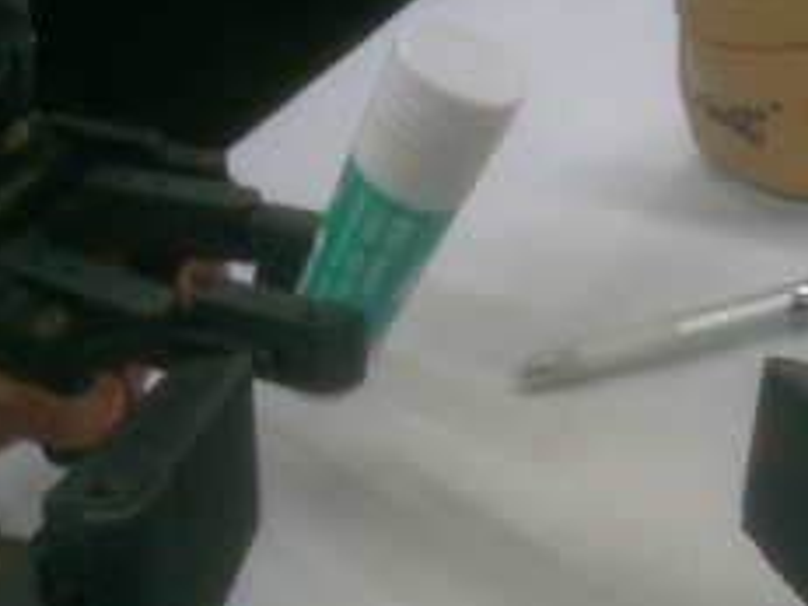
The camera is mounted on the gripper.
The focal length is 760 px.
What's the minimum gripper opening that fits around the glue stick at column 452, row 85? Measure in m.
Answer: Around 0.024m, I'd say.
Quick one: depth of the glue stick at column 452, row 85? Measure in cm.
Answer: It's about 13.0cm away.
